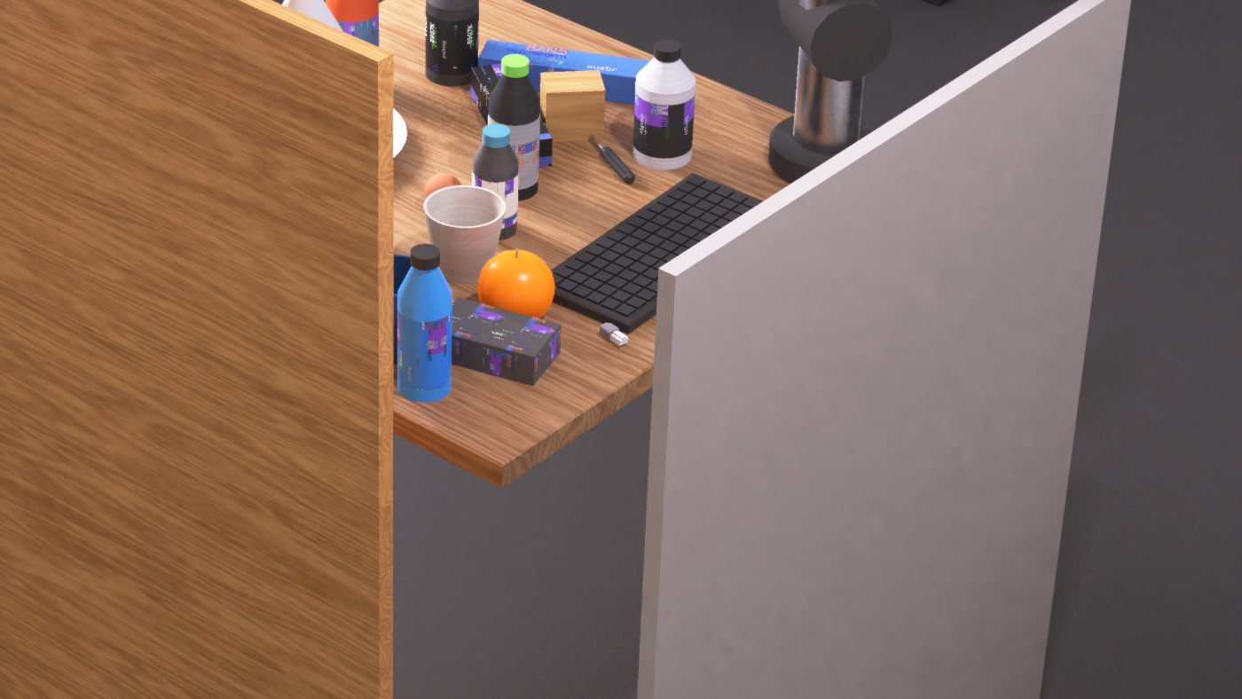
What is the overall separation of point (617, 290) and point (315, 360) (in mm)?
535

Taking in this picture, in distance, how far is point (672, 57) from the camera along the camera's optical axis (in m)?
3.922

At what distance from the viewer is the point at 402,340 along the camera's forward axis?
354.4 centimetres

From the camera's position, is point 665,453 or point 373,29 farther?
point 373,29

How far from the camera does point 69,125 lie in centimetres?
338.0

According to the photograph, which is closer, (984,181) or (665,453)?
(665,453)

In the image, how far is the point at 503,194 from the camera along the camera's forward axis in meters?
3.808

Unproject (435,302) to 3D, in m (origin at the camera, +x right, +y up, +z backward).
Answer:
(-0.186, 0.047, -3.512)

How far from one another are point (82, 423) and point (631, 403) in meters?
1.451

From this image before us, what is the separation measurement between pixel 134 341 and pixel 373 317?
36.0 centimetres

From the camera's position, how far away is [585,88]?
3999 millimetres

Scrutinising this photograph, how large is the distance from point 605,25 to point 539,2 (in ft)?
0.438

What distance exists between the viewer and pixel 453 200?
148.91 inches

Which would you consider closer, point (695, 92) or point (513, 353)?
point (513, 353)

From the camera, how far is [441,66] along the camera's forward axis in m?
4.110

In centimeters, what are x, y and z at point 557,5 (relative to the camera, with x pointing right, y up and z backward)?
(-10.7, 57.8, -589.6)

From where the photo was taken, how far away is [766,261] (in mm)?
3321
